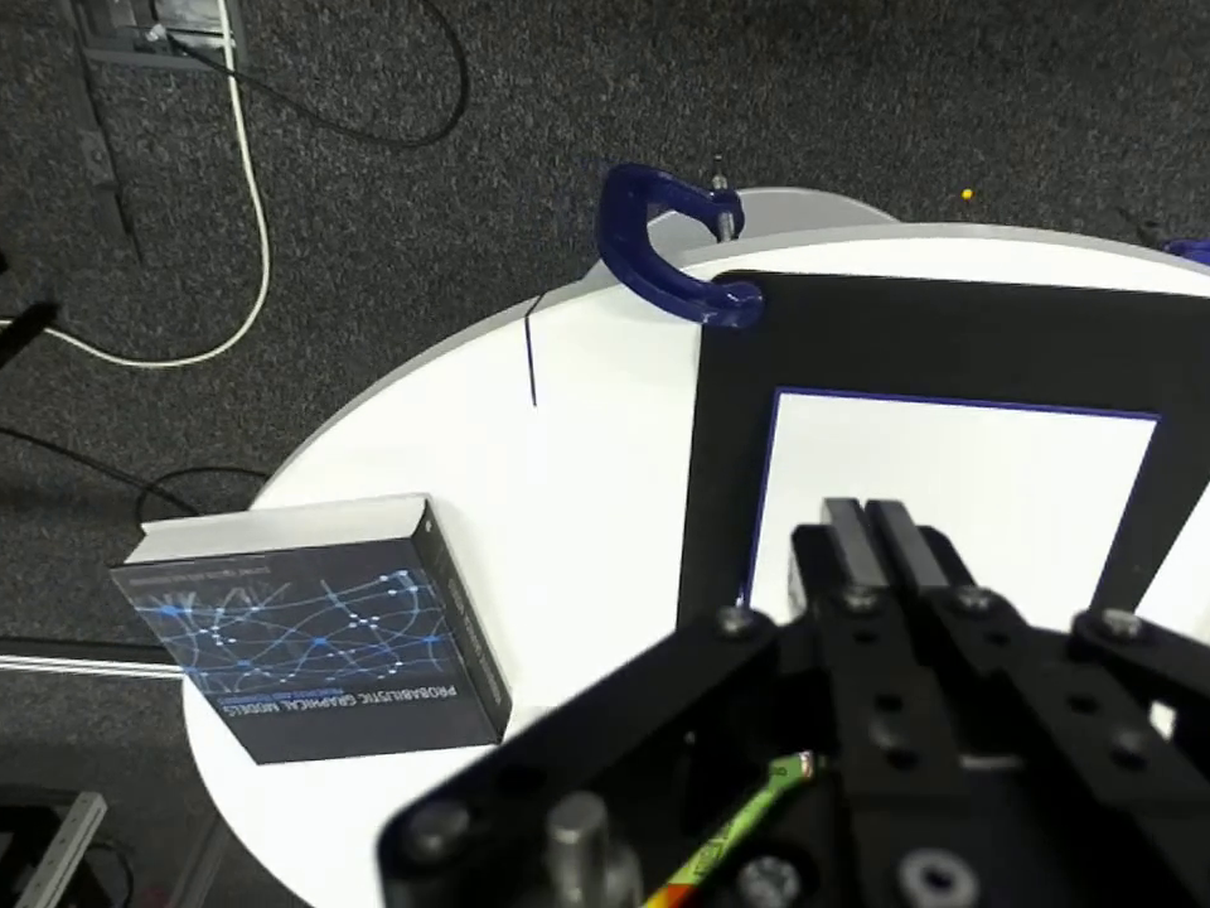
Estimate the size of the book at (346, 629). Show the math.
Real size ~ 21.9 cm
Opposite edges: (167, 648), (476, 616)
Apparent size = sqrt((476 - 167)**2 + (648 - 616)**2) = 311 px
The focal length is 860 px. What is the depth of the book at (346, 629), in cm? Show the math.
Distance = focal length * real size / apparent size = 860 * 21.9 / 311 = 60.6 cm
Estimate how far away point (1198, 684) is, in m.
0.11
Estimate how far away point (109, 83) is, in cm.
110.5
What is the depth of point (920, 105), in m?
1.15
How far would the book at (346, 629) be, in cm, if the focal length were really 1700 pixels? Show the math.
Distance = focal length * real size / apparent size = 1700 * 21.9 / 311 = 119.7 cm
